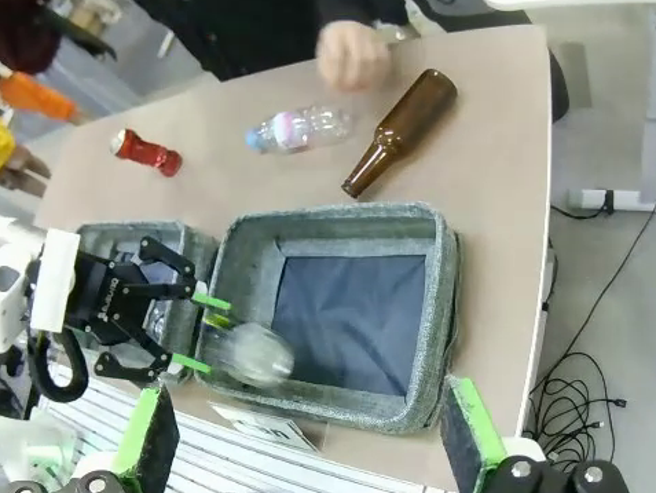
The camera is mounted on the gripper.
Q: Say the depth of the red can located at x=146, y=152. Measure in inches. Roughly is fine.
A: 33
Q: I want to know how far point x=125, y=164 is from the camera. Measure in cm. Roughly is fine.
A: 100
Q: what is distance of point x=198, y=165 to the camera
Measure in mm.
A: 861
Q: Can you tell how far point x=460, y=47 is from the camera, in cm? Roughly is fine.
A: 67
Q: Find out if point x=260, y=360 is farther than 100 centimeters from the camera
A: No.
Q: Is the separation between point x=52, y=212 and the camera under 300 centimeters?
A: Yes.
